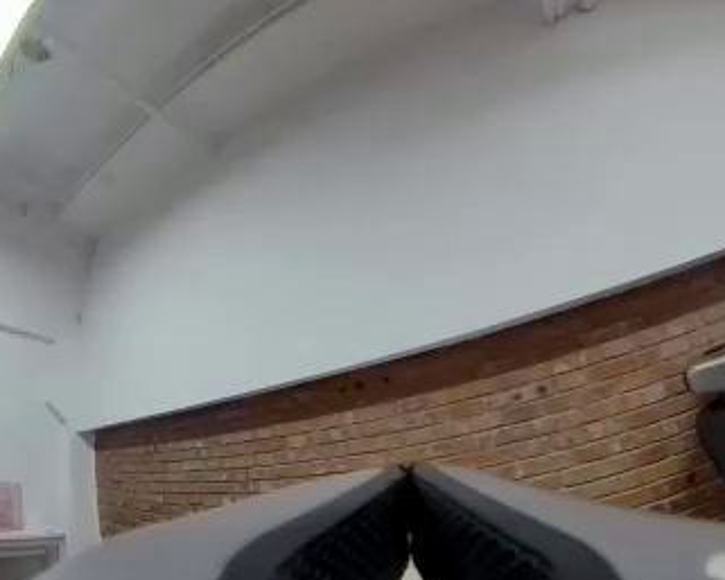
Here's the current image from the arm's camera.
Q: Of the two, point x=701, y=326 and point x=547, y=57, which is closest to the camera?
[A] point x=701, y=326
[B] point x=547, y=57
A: A
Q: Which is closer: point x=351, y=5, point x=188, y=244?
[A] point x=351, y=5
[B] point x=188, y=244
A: A
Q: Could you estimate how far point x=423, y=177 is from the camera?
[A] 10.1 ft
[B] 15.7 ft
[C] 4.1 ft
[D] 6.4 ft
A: C
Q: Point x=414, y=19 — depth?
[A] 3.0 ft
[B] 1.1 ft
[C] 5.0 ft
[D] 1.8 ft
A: C
